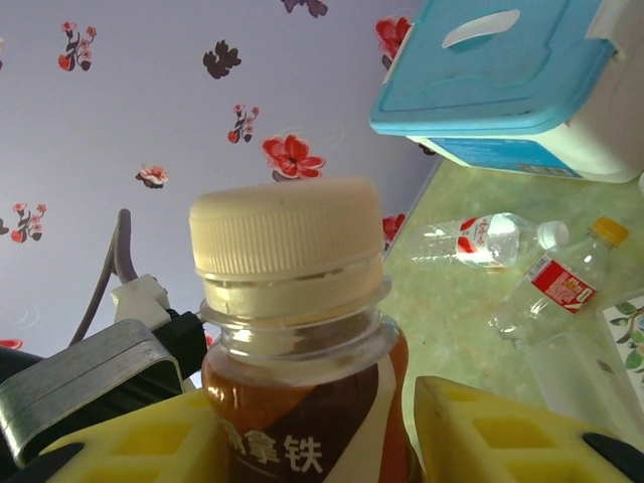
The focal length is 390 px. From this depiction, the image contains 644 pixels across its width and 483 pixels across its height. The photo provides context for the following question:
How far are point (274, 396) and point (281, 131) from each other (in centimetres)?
64.3

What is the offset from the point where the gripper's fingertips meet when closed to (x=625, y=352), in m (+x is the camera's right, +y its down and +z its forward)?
(0.242, 0.053, 0.222)

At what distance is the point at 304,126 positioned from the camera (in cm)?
67.6

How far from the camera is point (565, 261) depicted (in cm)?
39.8

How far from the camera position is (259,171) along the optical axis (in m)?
0.68

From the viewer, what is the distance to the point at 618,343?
1.052 ft

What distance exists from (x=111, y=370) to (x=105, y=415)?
0.01m

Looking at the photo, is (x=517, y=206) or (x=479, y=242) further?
(x=517, y=206)

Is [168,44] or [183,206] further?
[183,206]

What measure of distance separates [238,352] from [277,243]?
0.072 feet

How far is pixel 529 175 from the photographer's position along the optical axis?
0.53 meters

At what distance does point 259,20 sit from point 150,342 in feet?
2.00

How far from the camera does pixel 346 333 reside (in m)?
0.07

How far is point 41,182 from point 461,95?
0.59 metres

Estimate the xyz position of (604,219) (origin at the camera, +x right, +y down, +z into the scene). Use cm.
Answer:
(27.8, -2.2, 38.6)

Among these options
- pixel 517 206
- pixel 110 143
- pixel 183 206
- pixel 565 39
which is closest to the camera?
pixel 565 39

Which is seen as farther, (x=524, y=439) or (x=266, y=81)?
(x=266, y=81)

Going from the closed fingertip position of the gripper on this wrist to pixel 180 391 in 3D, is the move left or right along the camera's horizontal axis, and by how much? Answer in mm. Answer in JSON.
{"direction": "left", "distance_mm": 47}

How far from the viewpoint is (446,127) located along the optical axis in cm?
42.6

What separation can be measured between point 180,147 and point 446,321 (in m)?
0.48

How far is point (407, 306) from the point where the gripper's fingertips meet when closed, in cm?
56.1

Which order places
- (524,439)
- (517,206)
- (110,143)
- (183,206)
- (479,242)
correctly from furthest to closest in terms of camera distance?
(183,206)
(110,143)
(517,206)
(479,242)
(524,439)

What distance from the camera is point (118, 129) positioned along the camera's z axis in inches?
22.96

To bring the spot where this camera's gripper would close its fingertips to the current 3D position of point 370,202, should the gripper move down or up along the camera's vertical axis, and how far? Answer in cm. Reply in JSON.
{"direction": "up", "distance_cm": 4.3}

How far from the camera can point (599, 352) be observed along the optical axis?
34.8 cm

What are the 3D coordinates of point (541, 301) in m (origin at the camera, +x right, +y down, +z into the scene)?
(0.219, 0.060, 0.393)

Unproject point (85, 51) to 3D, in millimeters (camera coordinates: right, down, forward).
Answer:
(-333, -265, 539)
